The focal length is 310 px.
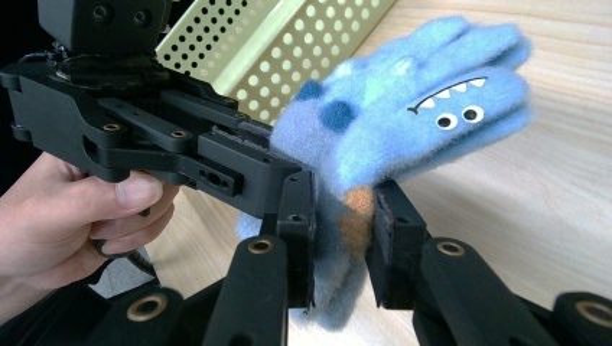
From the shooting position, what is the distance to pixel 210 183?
11.6 centimetres

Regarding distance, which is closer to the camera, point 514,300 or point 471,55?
point 514,300

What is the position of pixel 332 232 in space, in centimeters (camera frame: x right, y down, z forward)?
(0.8, 1.7, 9.0)

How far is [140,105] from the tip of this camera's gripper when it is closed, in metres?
0.106

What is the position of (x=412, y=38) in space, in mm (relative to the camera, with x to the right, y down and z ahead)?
(35, -44, 101)

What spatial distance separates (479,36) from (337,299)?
0.291ft

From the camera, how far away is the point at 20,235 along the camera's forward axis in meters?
0.145

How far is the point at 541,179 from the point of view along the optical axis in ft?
0.587

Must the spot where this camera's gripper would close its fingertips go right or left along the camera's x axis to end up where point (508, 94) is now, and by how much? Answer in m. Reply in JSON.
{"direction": "right", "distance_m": 0.045}

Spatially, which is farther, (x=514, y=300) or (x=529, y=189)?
(x=529, y=189)

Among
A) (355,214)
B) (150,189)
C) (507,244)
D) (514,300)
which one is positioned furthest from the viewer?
(507,244)

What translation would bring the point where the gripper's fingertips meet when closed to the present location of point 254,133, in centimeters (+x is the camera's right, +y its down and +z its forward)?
(-3.2, -2.5, 3.3)

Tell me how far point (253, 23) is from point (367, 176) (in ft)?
1.353

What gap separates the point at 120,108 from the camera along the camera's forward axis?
0.127 m

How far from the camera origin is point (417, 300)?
68mm

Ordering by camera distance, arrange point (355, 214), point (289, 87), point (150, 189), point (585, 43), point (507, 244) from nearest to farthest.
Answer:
point (355, 214), point (150, 189), point (507, 244), point (585, 43), point (289, 87)

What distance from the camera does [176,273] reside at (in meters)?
0.323

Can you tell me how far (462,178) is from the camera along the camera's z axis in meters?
0.204

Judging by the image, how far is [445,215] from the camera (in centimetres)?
20.0

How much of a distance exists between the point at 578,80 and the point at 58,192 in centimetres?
29.1

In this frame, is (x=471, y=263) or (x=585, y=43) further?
(x=585, y=43)

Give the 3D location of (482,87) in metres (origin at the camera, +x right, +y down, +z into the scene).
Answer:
(0.048, -0.023, 0.084)

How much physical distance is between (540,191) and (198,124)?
192 millimetres

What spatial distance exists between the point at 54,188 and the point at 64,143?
3.0cm

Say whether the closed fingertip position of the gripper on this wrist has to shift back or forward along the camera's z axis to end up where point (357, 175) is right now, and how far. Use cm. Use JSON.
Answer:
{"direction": "back", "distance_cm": 2.1}

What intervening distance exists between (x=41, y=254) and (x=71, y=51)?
0.100 metres

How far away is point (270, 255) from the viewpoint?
0.206 ft
